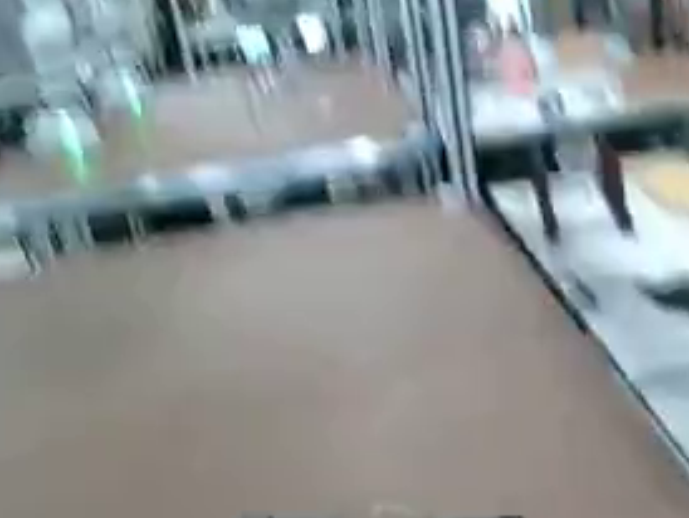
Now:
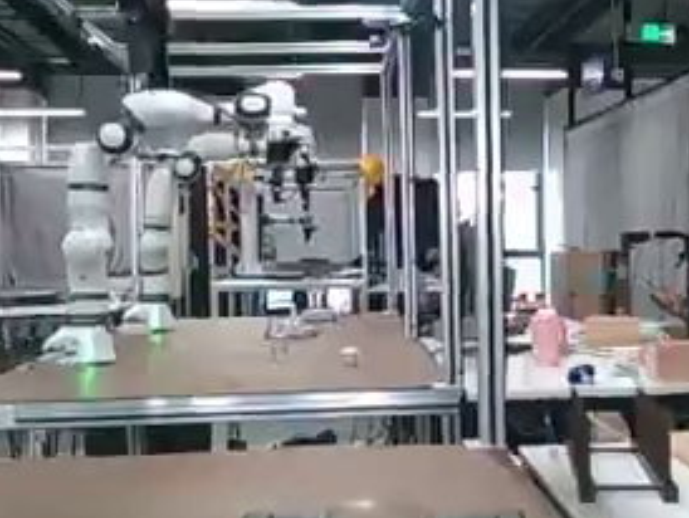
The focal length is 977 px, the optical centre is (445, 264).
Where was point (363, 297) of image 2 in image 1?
[336, 32]
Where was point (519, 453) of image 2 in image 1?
[491, 198]
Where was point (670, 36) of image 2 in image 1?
out of view
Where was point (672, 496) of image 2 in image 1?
[626, 225]
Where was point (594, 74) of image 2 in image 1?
out of view
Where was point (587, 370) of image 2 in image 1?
[555, 97]
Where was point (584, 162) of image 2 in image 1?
out of view
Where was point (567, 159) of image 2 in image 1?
out of view
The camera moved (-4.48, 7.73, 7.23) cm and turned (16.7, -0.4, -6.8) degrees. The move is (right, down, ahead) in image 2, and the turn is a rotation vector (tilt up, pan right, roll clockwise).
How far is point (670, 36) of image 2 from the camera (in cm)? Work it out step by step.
Same point in image 1: out of view, so can't triangulate
Estimated depth ≈ 623.6 cm
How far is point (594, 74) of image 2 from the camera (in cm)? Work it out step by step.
Same point in image 1: out of view, so can't triangulate
Estimated depth ≈ 630.6 cm
